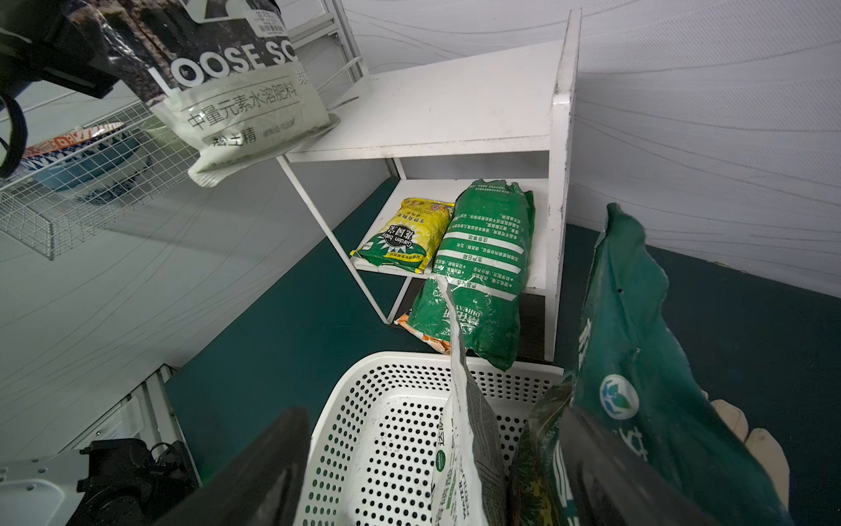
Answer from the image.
Q: Left or right: which way must the jaws travel to line up with the green bag @ (486, 243)?
A: Right.
Q: What left/right and up/down correction puts the perforated basket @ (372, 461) dead ahead of the jaws, in cm?
A: 8.2 centimeters to the left, 35.1 centimeters down.
